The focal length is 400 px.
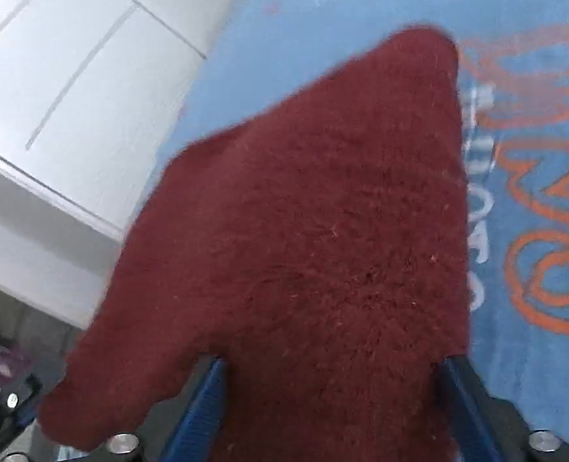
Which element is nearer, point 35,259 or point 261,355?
point 261,355

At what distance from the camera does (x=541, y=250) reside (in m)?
0.15

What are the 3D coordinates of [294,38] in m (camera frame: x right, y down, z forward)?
(0.008, -0.249, 0.485)

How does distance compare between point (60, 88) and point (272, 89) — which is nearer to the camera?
point (272, 89)

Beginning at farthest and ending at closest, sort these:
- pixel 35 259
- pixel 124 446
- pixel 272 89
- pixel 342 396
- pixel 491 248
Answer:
pixel 35 259, pixel 272 89, pixel 491 248, pixel 342 396, pixel 124 446

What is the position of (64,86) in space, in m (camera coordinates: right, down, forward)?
(-0.613, -0.400, 0.948)

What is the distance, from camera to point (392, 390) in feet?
0.34

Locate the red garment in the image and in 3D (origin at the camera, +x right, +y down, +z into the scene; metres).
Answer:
(318,232), at (0.010, 0.000, 0.123)

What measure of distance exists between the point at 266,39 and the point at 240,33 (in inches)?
7.62

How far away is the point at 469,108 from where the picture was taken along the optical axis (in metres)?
0.22

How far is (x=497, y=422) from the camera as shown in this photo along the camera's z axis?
71mm

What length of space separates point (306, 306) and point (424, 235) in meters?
0.04

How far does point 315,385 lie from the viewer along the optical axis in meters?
0.11

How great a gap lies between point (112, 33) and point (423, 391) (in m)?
1.30

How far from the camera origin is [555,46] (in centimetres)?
18.8

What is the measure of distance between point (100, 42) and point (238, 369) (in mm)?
1229

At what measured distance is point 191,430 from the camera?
0.275 feet

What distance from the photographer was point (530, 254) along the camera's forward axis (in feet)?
0.50
